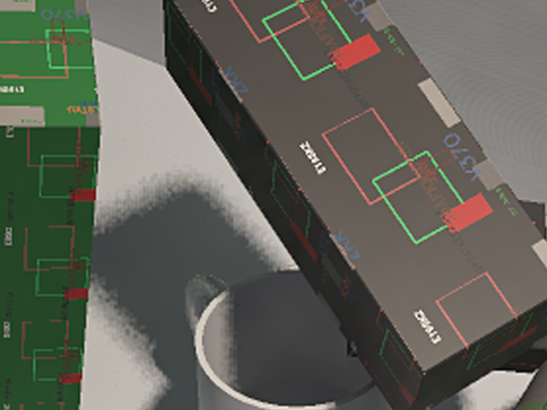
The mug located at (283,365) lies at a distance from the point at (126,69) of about 302 millimeters.
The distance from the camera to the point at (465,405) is 846 millimeters.
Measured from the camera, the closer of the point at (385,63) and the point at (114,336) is the point at (385,63).
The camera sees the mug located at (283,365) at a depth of 804 millimeters.
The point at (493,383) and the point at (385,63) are 250 millimeters apart.
